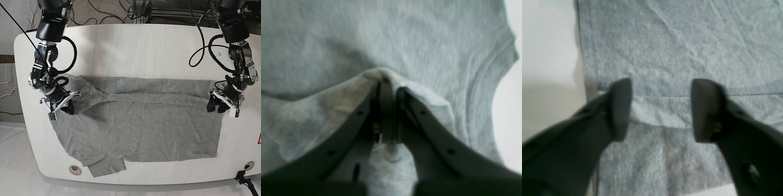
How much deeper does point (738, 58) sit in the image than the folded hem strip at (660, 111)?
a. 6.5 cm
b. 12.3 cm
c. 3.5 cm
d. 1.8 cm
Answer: c
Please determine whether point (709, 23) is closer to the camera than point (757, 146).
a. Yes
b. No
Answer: b
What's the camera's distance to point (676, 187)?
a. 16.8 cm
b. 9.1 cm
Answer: a
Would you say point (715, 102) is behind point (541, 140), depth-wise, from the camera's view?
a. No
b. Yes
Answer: b
